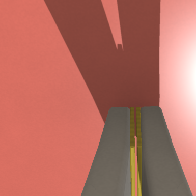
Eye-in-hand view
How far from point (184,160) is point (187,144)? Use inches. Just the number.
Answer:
0.3
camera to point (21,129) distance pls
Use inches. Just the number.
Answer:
5.8
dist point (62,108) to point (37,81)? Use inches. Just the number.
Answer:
0.5
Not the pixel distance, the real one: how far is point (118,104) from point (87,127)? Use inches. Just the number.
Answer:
0.6
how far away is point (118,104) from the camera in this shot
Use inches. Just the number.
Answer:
5.2
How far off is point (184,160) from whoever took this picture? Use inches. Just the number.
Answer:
5.6
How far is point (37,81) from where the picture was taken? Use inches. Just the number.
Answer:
5.2
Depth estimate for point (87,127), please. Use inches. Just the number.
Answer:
5.5
